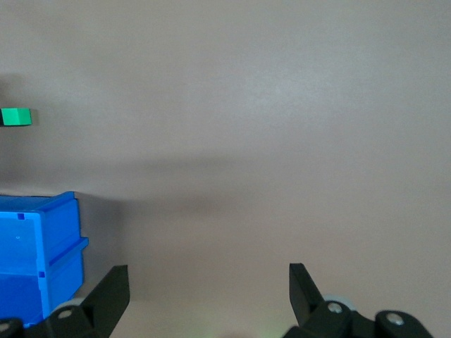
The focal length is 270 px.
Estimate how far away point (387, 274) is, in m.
0.63
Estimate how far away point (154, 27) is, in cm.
56.2
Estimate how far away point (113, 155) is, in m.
0.62
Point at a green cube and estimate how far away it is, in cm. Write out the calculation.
Location: (15, 117)
Opposite edges: (16, 108), (16, 126)
Span in the image = 126 − 108 = 18 px
Real span ≈ 3.8 cm
Depth = focal length × real span / span in the image = 270 × 3.8 / 18 = 57.0 cm
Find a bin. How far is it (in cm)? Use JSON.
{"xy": [43, 239], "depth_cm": 50.5}
